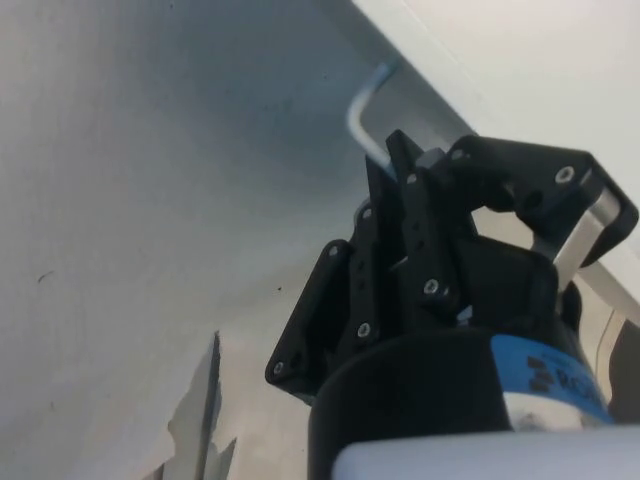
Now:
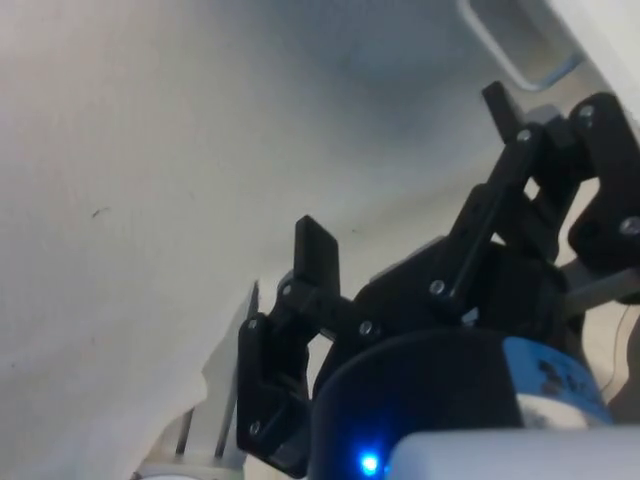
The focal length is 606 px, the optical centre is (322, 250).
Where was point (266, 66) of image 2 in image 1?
[206, 116]
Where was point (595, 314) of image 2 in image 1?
hidden
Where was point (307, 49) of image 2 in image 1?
[247, 95]
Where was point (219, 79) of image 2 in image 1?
[158, 133]
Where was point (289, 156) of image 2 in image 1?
[239, 204]
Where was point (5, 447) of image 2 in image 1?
out of view
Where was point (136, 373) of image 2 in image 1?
[99, 435]
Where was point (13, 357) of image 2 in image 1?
out of view
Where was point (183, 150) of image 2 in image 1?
[127, 207]
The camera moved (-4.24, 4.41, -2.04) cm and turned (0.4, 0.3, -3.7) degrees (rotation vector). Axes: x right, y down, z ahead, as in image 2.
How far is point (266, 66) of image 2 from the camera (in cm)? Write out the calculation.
Same point in image 1: (206, 116)
Lens distortion: small
Without the rotation = (206, 116) rotated by (-0.4, -0.3, 3.7) degrees = (212, 113)
Parallax in x = 212 − 266 = -54 px
Pixels from centre = 212 − 322 = -110 px
Depth = (focal length × move right − pixels from centre × move ahead) ÷ parallax = (606 × (-4.24) − (-110) × (-2.04)) ÷ (-54) = (-2569.44 − 224.4) ÷ (-54) = -2793.84 ÷ (-54) = 51.7 cm
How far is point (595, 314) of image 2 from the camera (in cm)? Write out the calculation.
Same point in image 1: hidden, so can't triangulate
Estimated depth ≈ 65.2 cm
